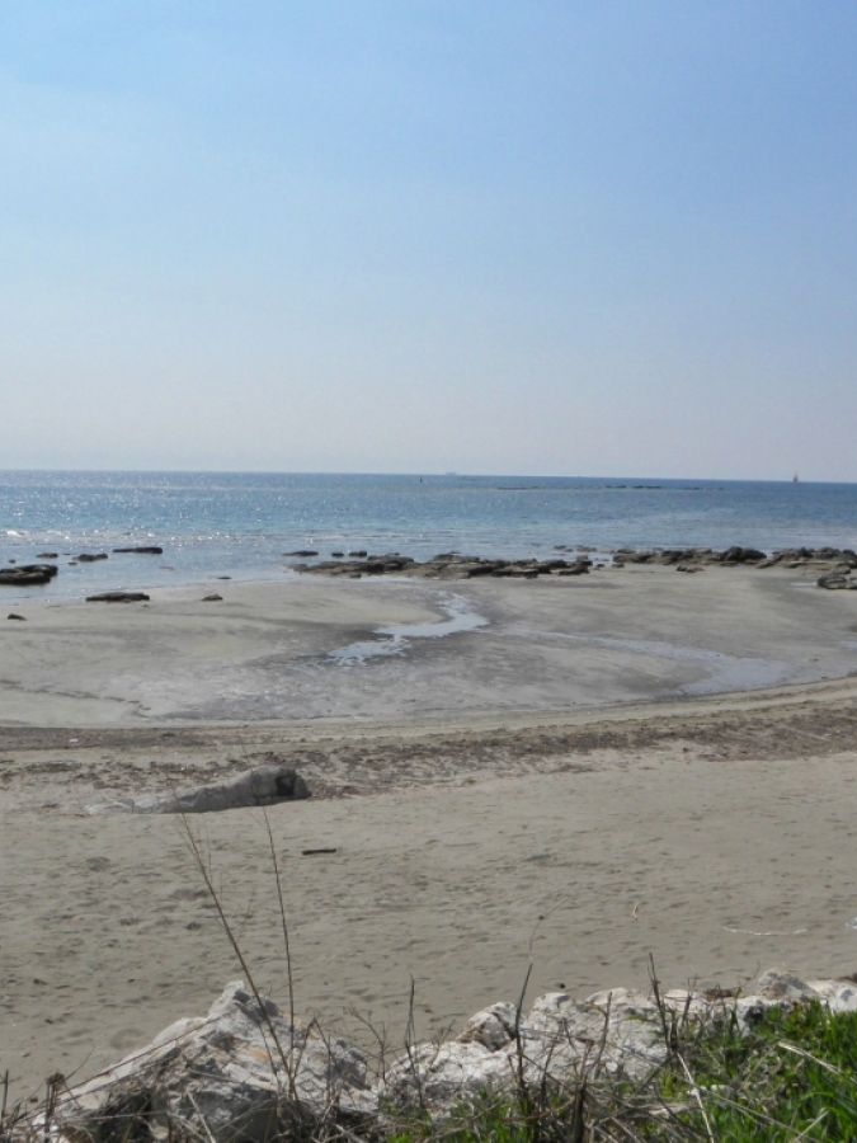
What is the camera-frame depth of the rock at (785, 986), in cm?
509.8
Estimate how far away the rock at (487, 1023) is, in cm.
476.6
